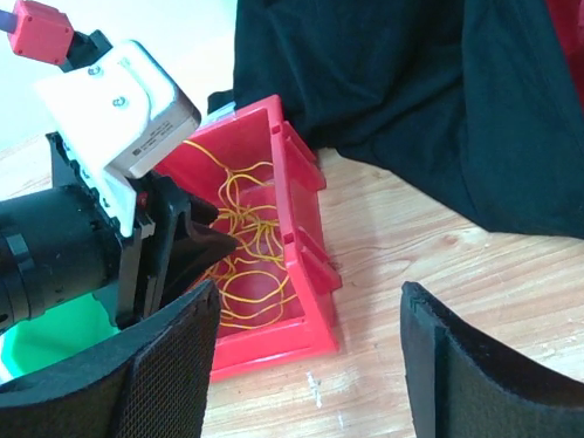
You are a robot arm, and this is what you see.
**Relative to the camera, is the spot at pixel <438, 87> nearer than the spot at pixel <189, 421>? (yes/no)**
No

**What's the depth to the spot at pixel <563, 324>, in centimetres?**
27.9

**Looking at this photo, what's the depth of the spot at pixel <241, 204>, in centimetres?**
43.8

**Compare the spot at pixel <256, 56> with the spot at pixel <334, 418>: which one is closer to the camera?**
spot at pixel <334, 418>

**What's the depth to the spot at pixel <338, 56>, in centimetres?**
36.4

